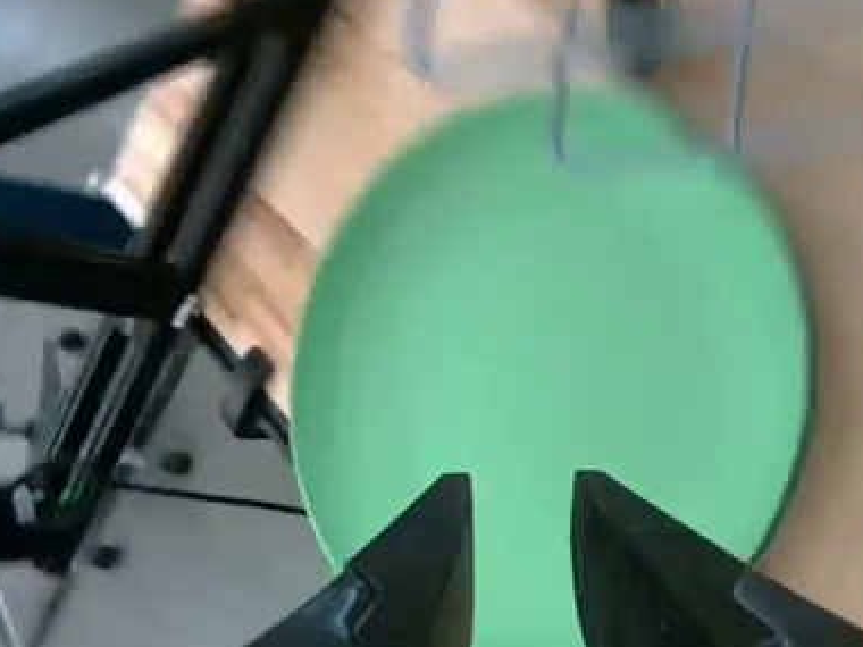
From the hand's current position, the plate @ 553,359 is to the right.
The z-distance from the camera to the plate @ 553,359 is 35.0 centimeters.
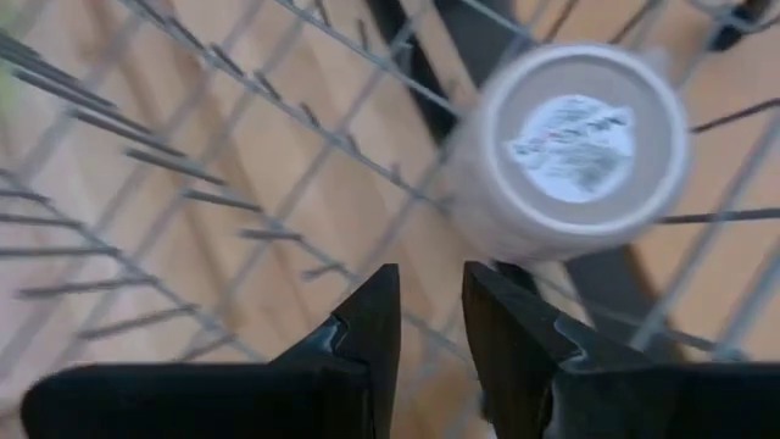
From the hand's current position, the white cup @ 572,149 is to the right.
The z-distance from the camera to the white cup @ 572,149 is 15.6 centimeters.
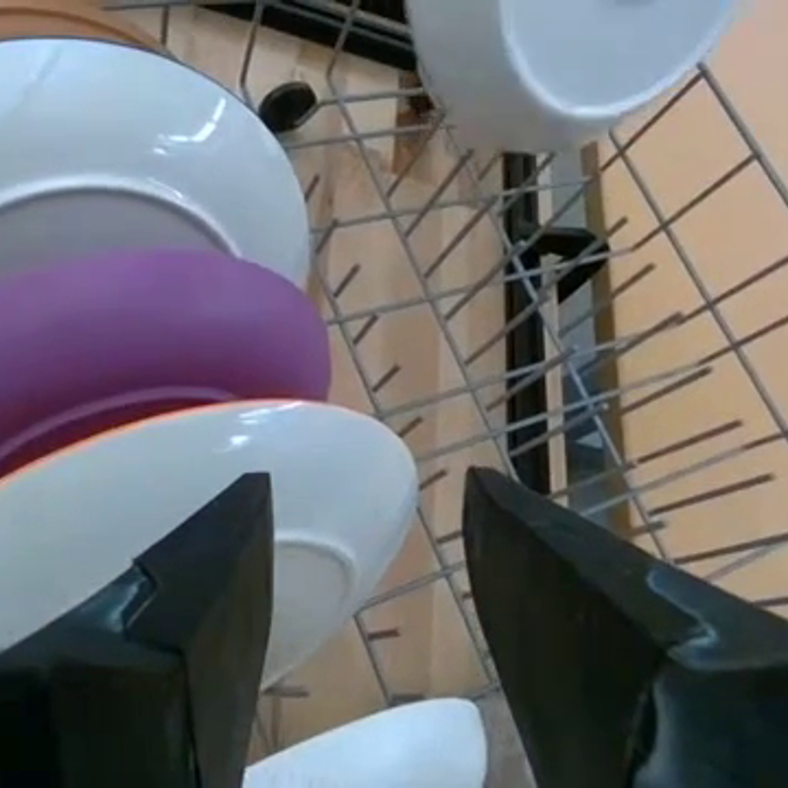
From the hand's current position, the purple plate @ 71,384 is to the left.
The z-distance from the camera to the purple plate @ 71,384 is 21.1 centimeters.
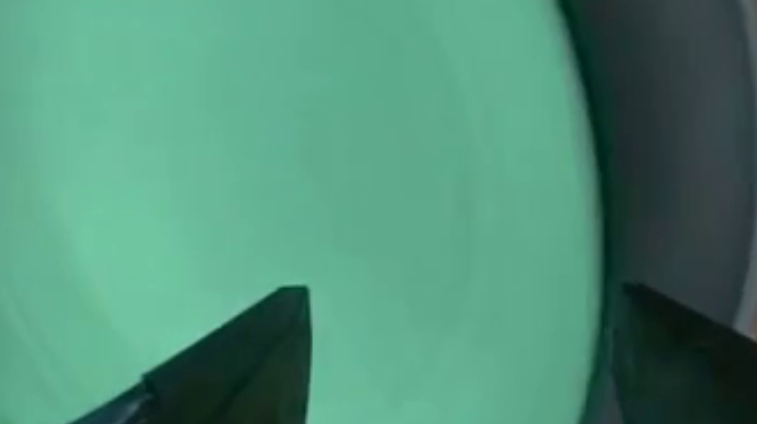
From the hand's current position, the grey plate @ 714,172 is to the right.
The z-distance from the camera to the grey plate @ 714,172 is 14.8 centimeters.
